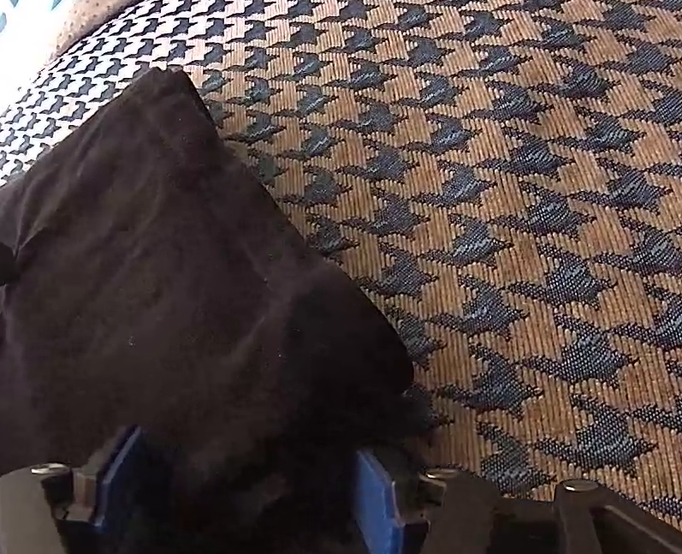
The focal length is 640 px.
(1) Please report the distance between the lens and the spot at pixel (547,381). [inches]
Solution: It's roughly 6.0 in from the lens.
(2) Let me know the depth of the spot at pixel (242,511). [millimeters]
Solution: It's 146 mm away.
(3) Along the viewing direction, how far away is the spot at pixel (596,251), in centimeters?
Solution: Close to 16.4 cm.
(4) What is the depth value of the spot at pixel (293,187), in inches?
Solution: The spot at pixel (293,187) sits about 9.1 in away.
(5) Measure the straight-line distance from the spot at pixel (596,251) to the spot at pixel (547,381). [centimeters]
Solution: I get 3.9 cm.
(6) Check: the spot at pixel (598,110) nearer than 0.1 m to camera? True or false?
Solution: False
